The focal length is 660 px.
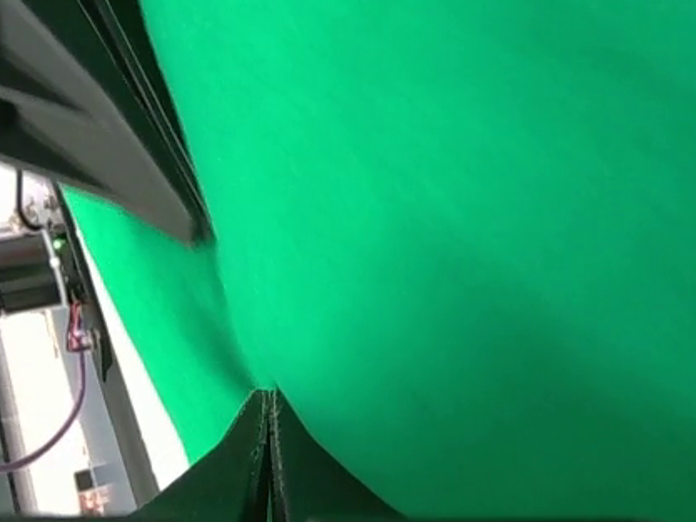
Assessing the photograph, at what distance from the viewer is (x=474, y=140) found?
0.090m

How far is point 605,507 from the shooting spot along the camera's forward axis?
0.282ft

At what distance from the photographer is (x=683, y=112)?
2.64 inches

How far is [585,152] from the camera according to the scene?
7.7 centimetres

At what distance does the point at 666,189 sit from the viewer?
0.231 feet

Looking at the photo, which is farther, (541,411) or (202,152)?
(202,152)

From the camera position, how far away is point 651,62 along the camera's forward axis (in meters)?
0.068

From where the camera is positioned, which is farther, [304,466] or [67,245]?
[67,245]

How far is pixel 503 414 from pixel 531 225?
0.098 ft

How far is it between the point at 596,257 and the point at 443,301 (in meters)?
0.029

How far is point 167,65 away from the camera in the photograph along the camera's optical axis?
0.533 feet

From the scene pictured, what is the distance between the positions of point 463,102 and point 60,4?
0.109 meters

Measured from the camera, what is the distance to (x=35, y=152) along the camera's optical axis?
18.2 centimetres

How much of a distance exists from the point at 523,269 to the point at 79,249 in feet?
1.530

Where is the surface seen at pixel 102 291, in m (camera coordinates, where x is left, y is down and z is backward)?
(0.167, 0.020, -0.432)

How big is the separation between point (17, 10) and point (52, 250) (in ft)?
1.253

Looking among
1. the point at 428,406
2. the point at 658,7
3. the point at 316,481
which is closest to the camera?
the point at 658,7

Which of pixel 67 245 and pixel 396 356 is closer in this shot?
pixel 396 356

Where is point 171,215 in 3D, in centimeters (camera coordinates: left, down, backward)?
(4.7, -1.2, -17.2)

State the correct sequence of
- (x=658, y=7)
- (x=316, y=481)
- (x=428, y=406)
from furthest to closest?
(x=428, y=406) > (x=316, y=481) > (x=658, y=7)

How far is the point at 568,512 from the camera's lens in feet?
0.300

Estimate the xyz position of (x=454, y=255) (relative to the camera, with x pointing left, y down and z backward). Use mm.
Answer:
(-15, -1, -98)

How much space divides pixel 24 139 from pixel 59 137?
1.2cm
